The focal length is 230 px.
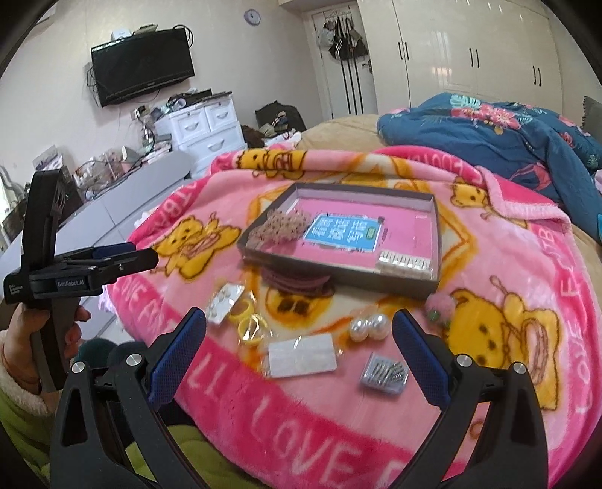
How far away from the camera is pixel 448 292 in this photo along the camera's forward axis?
0.846 feet

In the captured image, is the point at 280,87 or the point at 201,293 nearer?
the point at 201,293

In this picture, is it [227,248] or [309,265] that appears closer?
[309,265]

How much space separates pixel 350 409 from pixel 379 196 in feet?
1.257

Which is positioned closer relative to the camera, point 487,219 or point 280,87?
point 487,219

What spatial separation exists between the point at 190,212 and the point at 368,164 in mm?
466

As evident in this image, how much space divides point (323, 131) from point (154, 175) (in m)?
0.970

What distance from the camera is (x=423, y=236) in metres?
0.350

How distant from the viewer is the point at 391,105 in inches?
83.26

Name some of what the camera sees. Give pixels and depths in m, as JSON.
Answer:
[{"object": "white packet", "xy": [301, 359], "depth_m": 0.218}, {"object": "grey bench", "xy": [113, 211], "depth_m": 0.897}, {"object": "silver packet", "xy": [384, 374], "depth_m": 0.183}, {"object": "pink pompom", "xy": [440, 305], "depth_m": 0.222}]

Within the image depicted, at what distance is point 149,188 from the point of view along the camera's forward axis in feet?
3.492

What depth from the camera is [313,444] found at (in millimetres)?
156

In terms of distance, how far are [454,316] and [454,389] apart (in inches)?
9.00

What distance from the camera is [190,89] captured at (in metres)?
1.247

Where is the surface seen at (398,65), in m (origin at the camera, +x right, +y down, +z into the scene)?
(1.074, -1.968, 1.736)

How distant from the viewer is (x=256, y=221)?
0.407 metres

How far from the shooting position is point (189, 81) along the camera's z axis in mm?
1338

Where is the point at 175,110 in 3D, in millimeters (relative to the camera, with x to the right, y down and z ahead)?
(-835, -922, 1191)
